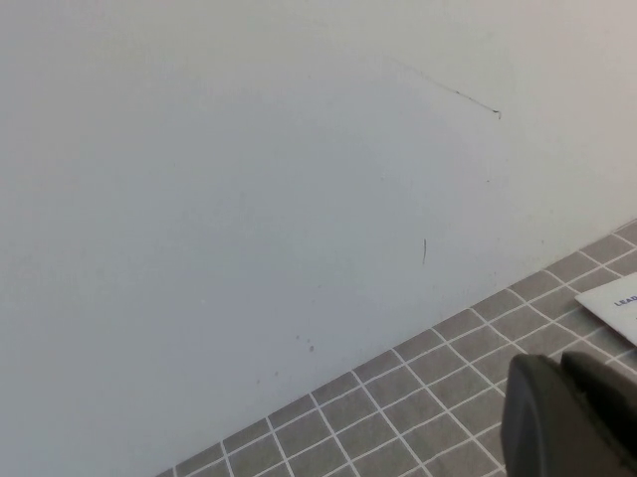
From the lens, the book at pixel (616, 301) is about 63.7 cm away.
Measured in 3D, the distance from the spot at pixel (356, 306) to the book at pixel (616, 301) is 27.2 cm.
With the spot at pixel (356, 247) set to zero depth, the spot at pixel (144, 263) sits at -8.6 cm.
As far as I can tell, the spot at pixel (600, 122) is 68.0 cm from the camera.
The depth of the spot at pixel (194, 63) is 48.0 cm.
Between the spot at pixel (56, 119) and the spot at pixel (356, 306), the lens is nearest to the spot at pixel (56, 119).
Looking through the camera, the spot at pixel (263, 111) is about 51.7 cm away.
